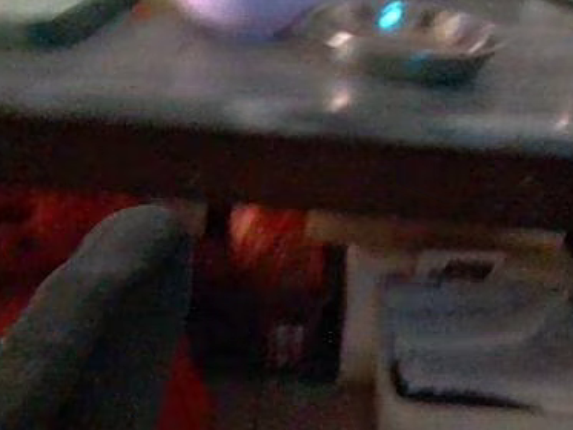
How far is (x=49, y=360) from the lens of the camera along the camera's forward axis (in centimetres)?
6.5

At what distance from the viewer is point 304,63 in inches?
18.66

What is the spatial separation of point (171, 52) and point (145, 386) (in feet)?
1.400

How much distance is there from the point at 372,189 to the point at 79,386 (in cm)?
37.3

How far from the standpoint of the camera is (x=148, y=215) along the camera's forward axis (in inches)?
3.79

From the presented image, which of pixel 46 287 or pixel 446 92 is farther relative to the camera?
pixel 446 92

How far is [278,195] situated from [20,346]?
37.2 cm

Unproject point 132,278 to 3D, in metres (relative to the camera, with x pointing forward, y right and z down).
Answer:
(0.080, -0.019, 0.008)

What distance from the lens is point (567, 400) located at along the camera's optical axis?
2.711 ft

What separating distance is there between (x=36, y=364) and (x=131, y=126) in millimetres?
359

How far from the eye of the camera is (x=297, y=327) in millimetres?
1134

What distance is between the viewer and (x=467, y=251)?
0.962m

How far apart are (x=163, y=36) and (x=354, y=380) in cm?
80.7

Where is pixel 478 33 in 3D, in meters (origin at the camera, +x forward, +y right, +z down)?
(0.499, 0.158, -0.150)

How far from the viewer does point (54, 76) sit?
0.421m

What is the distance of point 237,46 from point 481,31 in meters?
0.199

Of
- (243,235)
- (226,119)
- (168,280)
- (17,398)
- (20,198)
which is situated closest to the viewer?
(17,398)

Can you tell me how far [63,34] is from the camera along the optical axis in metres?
0.466

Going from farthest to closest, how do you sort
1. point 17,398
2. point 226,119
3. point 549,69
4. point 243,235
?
point 243,235
point 549,69
point 226,119
point 17,398

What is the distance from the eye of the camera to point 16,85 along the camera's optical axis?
40.8 cm

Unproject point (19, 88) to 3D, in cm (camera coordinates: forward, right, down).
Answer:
(40.6, -16.5, -7.9)

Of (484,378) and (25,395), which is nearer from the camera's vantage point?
(25,395)

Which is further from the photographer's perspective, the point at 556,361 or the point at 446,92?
the point at 556,361
